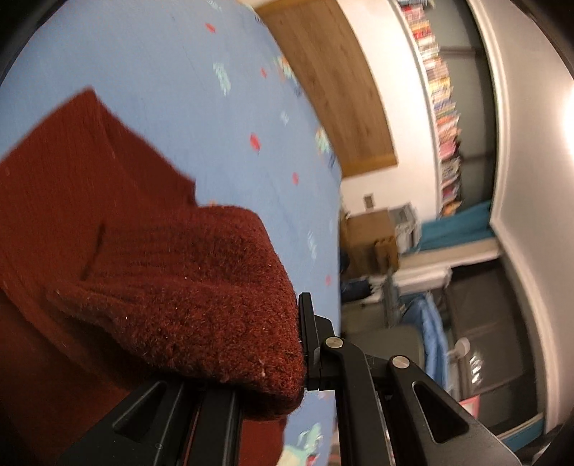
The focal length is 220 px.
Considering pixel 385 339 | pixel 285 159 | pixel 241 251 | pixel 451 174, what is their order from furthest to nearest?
pixel 451 174 → pixel 385 339 → pixel 285 159 → pixel 241 251

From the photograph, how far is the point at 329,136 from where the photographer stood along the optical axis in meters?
1.482

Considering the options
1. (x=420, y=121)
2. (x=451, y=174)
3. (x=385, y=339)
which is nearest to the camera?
(x=385, y=339)

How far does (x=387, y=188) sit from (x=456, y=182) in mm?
790

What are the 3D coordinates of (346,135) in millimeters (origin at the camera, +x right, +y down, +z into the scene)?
(440, -808, 1460)

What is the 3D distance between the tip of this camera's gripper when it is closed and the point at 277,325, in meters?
0.060

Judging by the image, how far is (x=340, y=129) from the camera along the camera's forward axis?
1.431 m

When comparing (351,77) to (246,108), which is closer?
(246,108)

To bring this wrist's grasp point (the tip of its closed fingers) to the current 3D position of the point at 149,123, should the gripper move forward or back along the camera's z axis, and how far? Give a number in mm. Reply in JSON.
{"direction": "forward", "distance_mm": 97}

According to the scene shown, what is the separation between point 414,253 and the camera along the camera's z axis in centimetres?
204.4

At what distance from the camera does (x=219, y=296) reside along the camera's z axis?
7.2cm

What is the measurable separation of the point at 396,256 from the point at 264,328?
193.7 cm

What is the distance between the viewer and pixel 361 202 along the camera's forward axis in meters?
1.950

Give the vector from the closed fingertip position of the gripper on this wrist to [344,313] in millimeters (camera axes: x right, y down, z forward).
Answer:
(538, 600, 1824)

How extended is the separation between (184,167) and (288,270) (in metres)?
0.343

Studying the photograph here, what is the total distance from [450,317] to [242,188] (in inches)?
105.93

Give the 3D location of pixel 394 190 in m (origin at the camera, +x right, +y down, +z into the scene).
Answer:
(0.967, -0.493, 1.786)

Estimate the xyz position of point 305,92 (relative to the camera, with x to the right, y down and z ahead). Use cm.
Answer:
(12.7, -105.4, 127.4)

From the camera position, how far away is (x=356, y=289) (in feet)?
6.047

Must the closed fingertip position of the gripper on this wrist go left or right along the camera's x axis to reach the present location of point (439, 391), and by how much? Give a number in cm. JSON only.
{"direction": "right", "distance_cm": 4.8}

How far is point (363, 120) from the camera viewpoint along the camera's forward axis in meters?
1.356

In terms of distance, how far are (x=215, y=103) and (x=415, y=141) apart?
166.7 cm

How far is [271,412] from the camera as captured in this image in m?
0.062

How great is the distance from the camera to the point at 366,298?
6.327 feet

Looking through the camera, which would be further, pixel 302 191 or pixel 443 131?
pixel 443 131

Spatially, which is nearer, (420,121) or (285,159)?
(285,159)

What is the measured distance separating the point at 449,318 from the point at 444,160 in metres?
1.757
